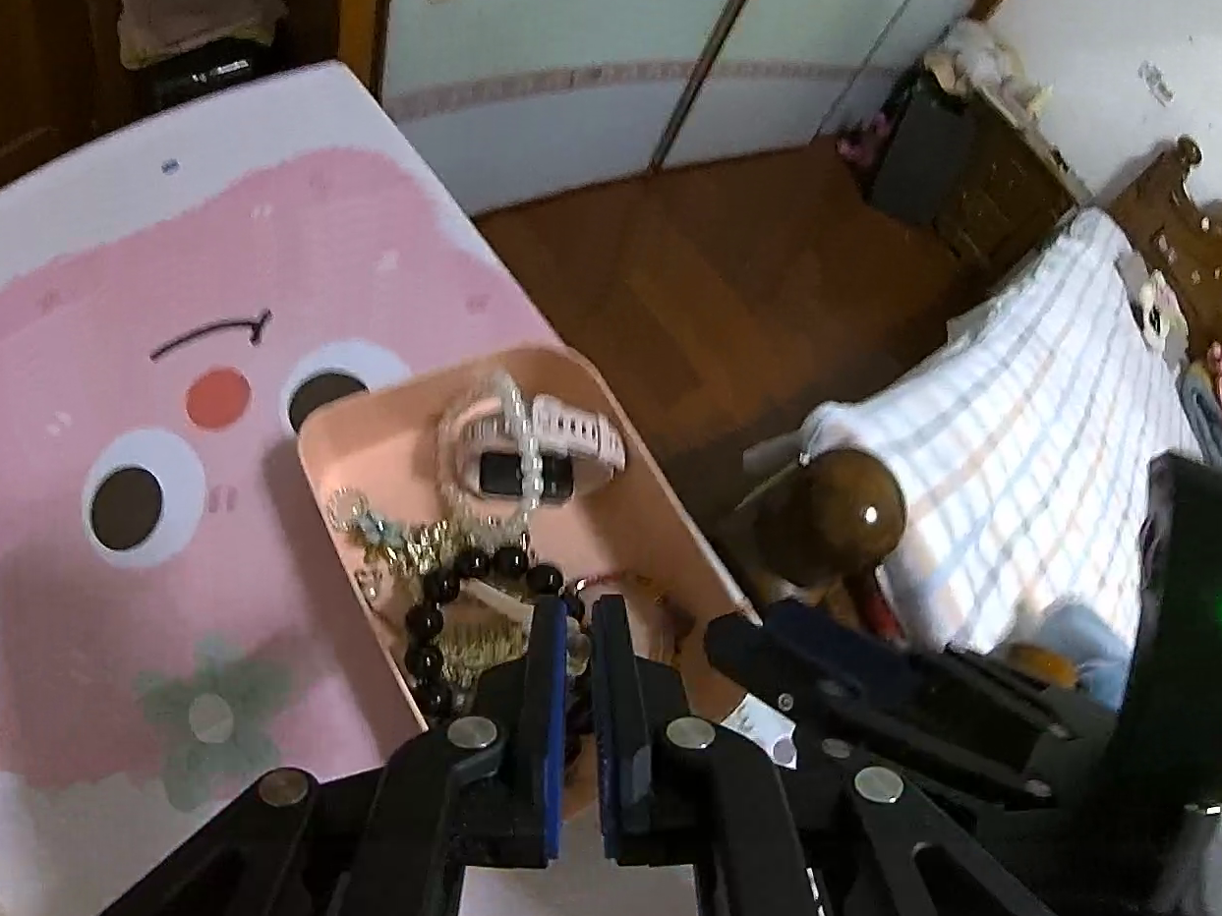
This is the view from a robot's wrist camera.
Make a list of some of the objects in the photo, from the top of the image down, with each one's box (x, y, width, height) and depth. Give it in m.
- wooden nightstand: [933, 93, 158, 190]; 1.433 m
- plaid bed sheet: [801, 209, 397, 443]; 0.652 m
- pink tray: [298, 346, 447, 469]; 0.243 m
- pearl bracelet: [436, 371, 108, 178]; 0.240 m
- black bead bracelet: [403, 544, 182, 179]; 0.219 m

